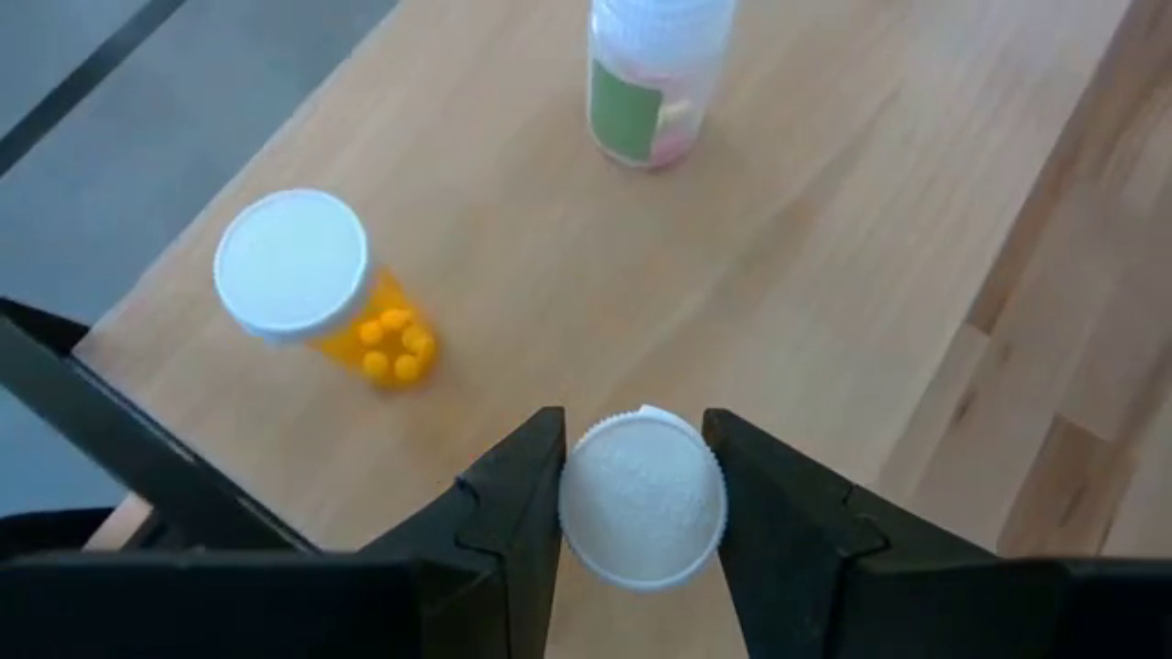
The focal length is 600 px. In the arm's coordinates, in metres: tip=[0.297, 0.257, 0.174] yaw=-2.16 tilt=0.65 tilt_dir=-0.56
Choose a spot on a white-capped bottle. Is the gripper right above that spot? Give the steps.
White-capped bottle: pixel (641, 498)
Spot straight below the gripper: (644, 437)
Error right in the picture ≈ -0.002 m
Error up in the picture ≈ -0.011 m
Picture right, in the arm's axes = (cos(yaw), sin(yaw)) = (cos(-2.16), sin(-2.16)) = (-0.556, -0.831)
Picture up, in the arm's axes = (-sin(yaw), cos(yaw)) = (0.831, -0.556)
Move = error right × picture right + error up × picture up = -0.002 × (-0.556, -0.831) + (-0.011) × (0.831, -0.556) = (-0.008, 0.008) m
Target = tip + move = (0.297, 0.257) + (-0.008, 0.008) = (0.289, 0.265) m
Distance to move = √((-0.008)² + 0.008²) = 0.011 m
Lined up (within 0.02 m)? 0.011 < 0.02, so yes
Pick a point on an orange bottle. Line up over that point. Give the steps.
Orange bottle: pixel (303, 282)
Spot straight below the gripper: (644, 437)
Error right in the picture ≈ -0.057 m
Error up in the picture ≈ 0.022 m
Picture right, in the arm's axes = (cos(yaw), sin(yaw)) = (cos(-2.16), sin(-2.16)) = (-0.556, -0.831)
Picture up, in the arm's axes = (-sin(yaw), cos(yaw)) = (0.831, -0.556)
Move = error right × picture right + error up × picture up = -0.057 × (-0.556, -0.831) + 0.022 × (0.831, -0.556) = (0.050, 0.035) m
Target = tip + move = (0.297, 0.257) + (0.050, 0.035) = (0.347, 0.292) m
Distance to move = √(0.050² + 0.035²) = 0.061 m
Lined up before the move (within 0.02 m)? 0.061 ≥ 0.02, so no
